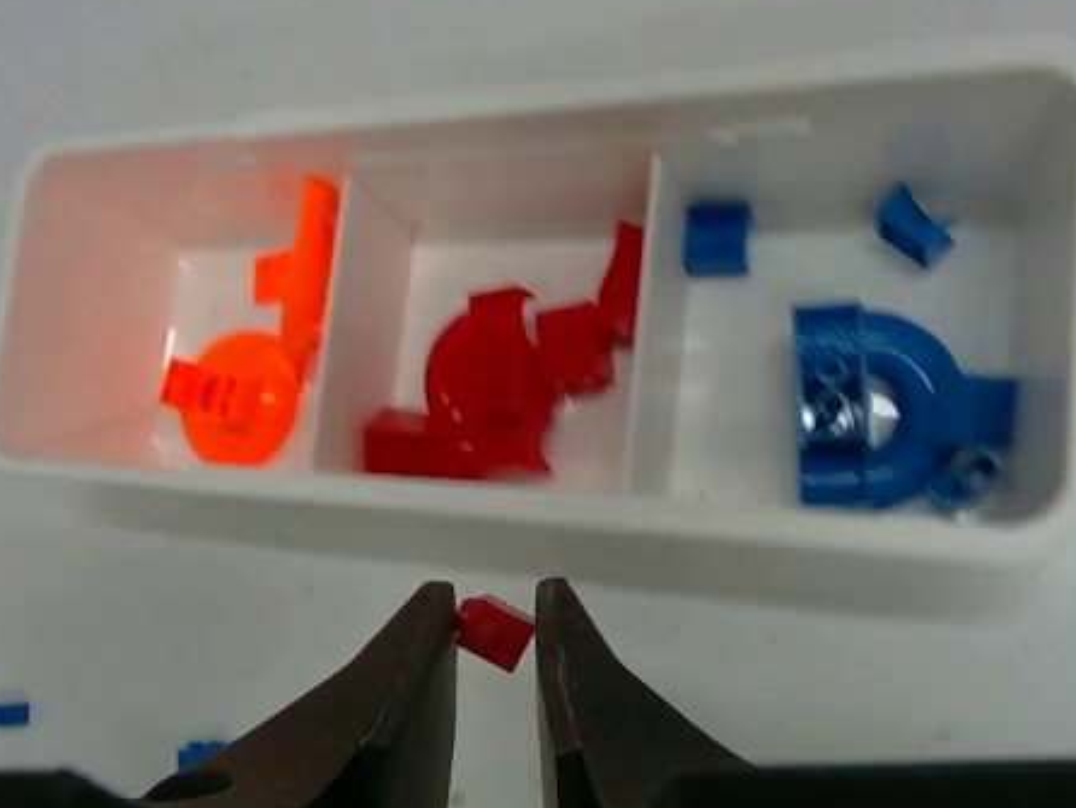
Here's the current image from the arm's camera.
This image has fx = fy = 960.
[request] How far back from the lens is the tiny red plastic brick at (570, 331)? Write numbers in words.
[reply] two hundred forty-eight millimetres
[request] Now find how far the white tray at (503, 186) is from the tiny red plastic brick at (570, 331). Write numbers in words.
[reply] forty-four millimetres
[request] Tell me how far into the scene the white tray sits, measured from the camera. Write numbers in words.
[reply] two hundred fifty-four millimetres
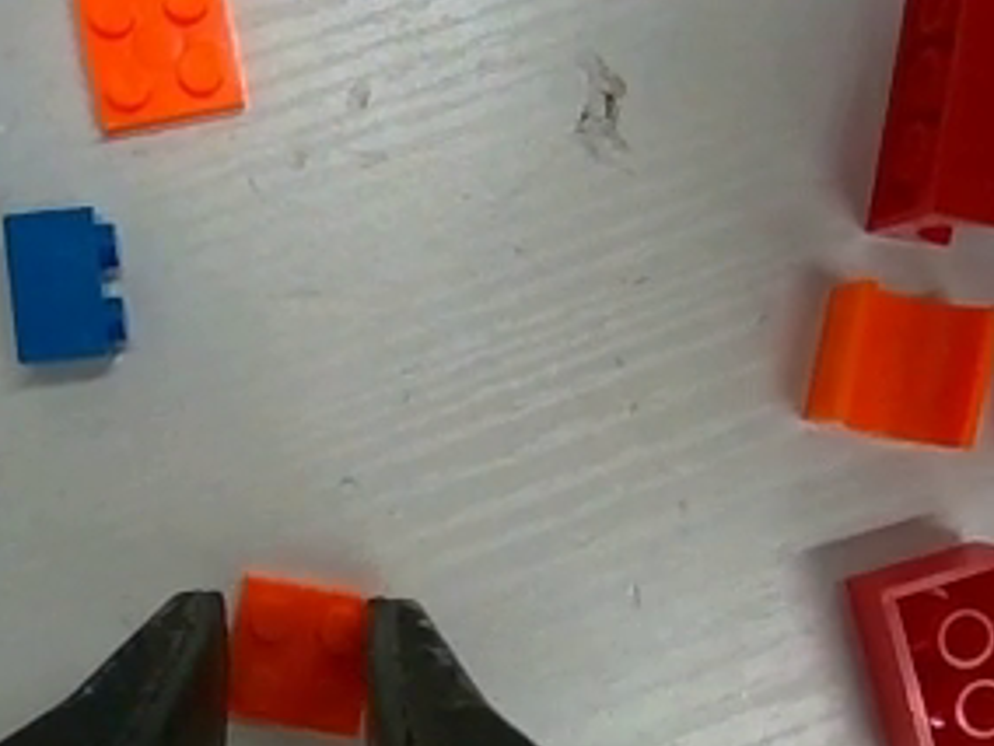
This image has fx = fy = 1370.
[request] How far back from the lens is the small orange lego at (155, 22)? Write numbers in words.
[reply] one hundred forty-eight millimetres
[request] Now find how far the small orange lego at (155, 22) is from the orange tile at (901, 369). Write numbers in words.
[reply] ninety millimetres
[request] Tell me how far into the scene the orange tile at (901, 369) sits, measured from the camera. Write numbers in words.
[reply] one hundred fifty millimetres
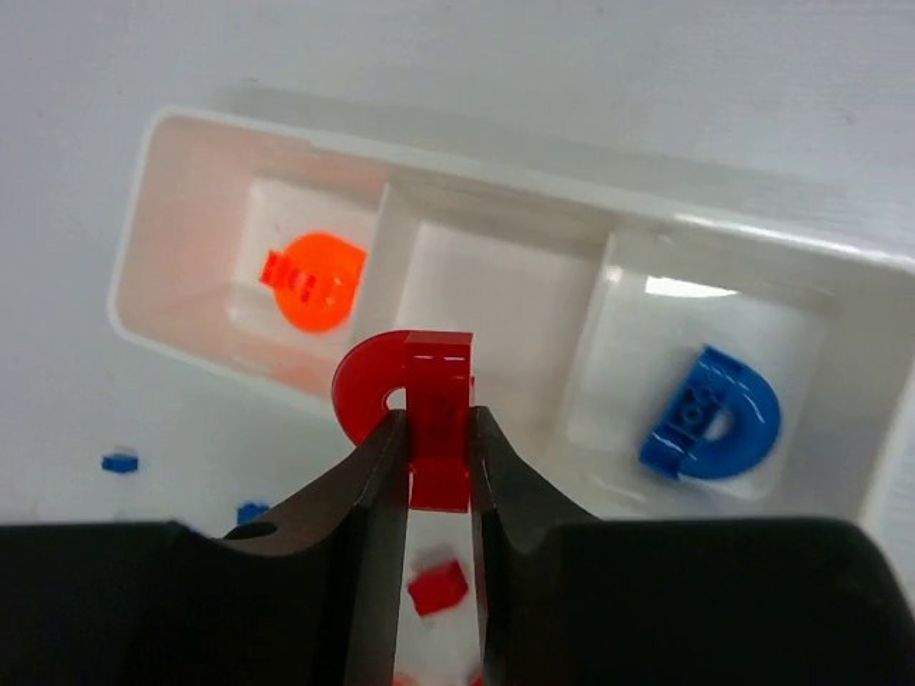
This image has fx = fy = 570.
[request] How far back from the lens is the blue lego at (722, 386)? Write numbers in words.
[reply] one hundred ninety-six millimetres
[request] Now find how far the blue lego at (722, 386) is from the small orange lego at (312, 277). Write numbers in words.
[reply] one hundred seventy-seven millimetres
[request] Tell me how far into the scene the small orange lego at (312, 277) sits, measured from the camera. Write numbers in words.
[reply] two hundred fifty-nine millimetres
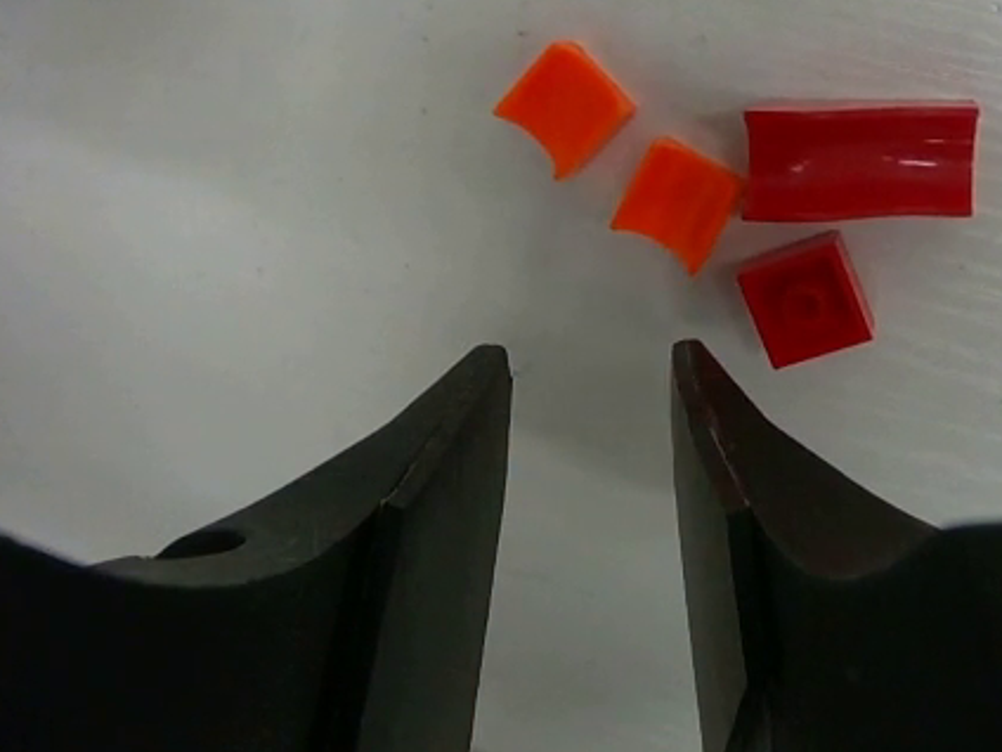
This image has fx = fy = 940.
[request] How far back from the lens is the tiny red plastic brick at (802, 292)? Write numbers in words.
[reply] one hundred forty millimetres
